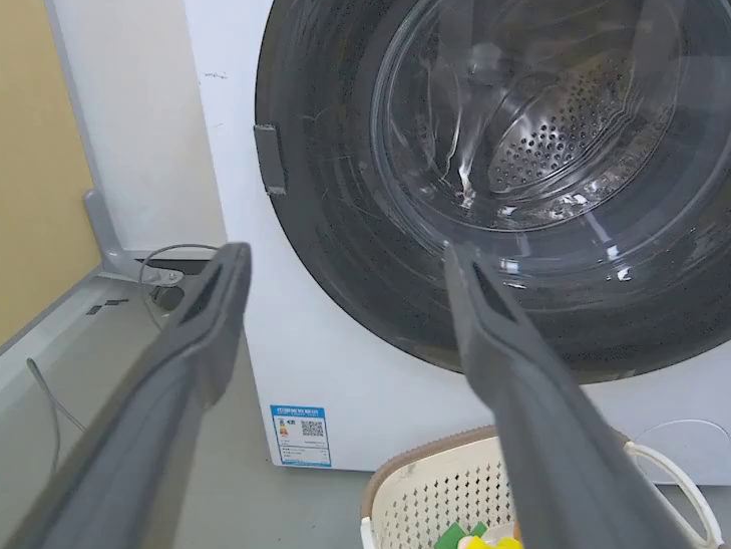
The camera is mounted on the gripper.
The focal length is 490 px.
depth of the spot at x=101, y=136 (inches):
40
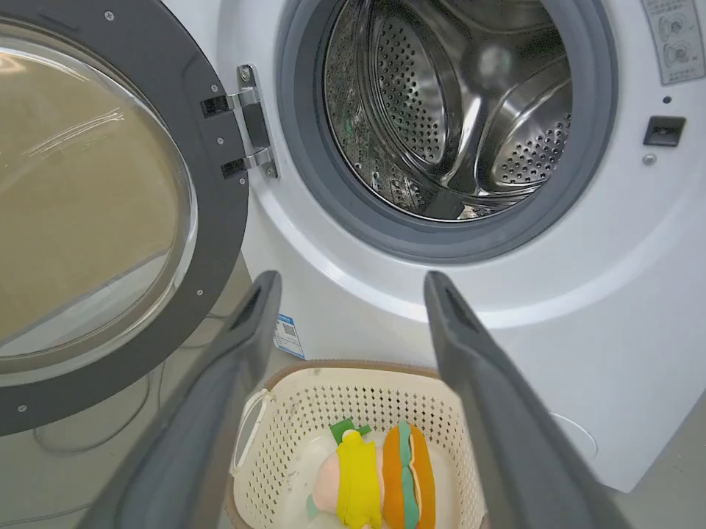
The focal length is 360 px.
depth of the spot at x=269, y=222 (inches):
21
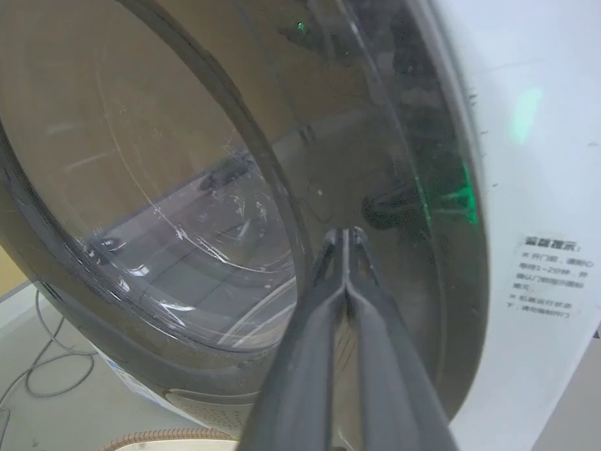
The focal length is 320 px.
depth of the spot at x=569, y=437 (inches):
18
